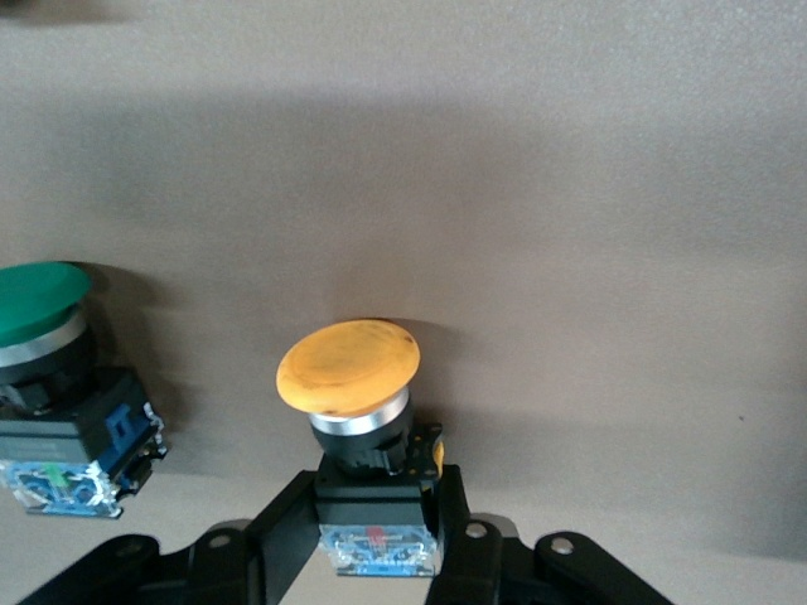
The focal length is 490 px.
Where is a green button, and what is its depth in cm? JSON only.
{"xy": [40, 293], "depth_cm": 13.2}
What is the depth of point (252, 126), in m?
0.126
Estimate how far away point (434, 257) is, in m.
0.136
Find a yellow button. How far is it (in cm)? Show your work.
Pixel: (348, 366)
Opposite edges: (279, 368), (416, 368)
Span in pixels = 416 − 279 = 137 px
True span ≈ 3.6 cm
Distance from the camera = focal length × true span / span in pixels = 490 × 3.6 / 137 = 12.9 cm
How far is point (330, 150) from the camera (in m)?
0.127
